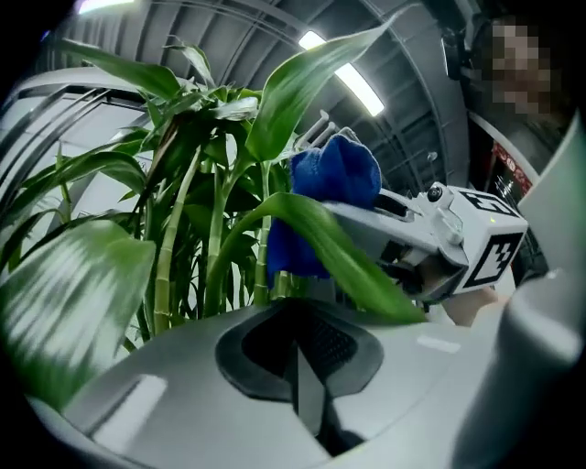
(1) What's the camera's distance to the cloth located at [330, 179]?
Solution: 9 cm or so.
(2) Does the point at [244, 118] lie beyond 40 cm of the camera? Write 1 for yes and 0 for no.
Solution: 0
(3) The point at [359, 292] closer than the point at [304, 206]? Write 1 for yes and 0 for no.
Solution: 1
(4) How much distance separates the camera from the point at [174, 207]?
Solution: Somewhere near 12 cm.
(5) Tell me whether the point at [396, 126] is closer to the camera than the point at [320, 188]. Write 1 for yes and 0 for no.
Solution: 0
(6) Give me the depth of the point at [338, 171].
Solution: 9 cm or so.
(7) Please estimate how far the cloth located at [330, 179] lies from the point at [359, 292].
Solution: My estimate is 8 cm.
